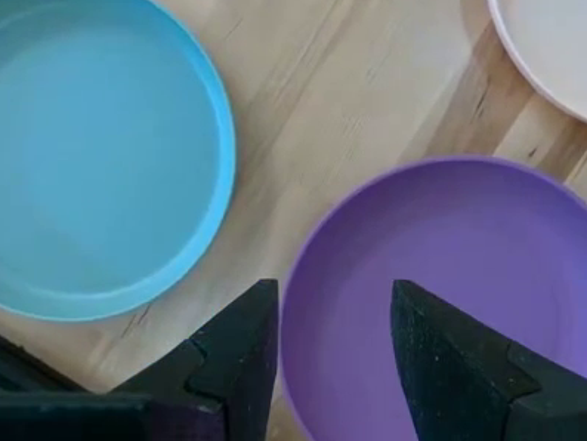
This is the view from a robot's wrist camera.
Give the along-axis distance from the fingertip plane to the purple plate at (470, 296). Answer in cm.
Approximately 15.1 cm
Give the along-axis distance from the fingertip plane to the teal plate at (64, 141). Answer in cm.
Approximately 17.3 cm
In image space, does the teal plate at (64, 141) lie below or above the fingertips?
Above
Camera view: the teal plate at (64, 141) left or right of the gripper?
Left
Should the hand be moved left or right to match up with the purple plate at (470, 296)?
Right
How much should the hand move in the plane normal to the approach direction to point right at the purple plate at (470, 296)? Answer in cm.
Right: 9.1 cm, then down: 8.3 cm
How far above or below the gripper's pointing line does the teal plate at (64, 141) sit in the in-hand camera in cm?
Up: 0.4 cm
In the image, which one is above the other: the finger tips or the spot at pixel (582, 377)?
The finger tips
